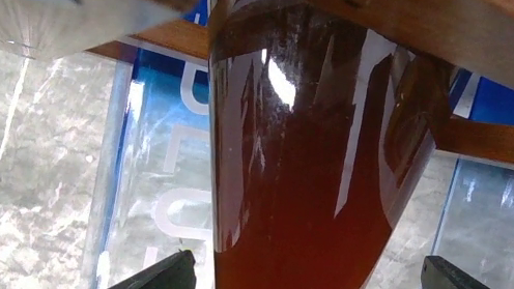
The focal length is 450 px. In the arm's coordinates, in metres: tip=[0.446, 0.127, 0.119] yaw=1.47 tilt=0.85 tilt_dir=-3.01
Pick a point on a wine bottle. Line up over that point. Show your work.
Wine bottle: pixel (329, 99)
Spot straight below the gripper: (305, 262)
Gap right in the picture ≈ 0.022 m
Gap up in the picture ≈ 0.042 m
Picture right, in the arm's axes = (cos(yaw), sin(yaw)) = (cos(1.47), sin(1.47)) = (0.101, 0.995)
Picture up, in the arm's axes = (-sin(yaw), cos(yaw)) = (-0.995, 0.101)
Move = gap right × picture right + gap up × picture up = 0.022 × (0.101, 0.995) + 0.042 × (-0.995, 0.101) = (-0.040, 0.026) m
New position = tip + move = (0.446, 0.127) + (-0.040, 0.026) = (0.406, 0.153) m
Length of the move = √((-0.040)² + 0.026²) = 0.048 m
Lined up already (within 0.02 m)? 0.048 ≥ 0.02, so no
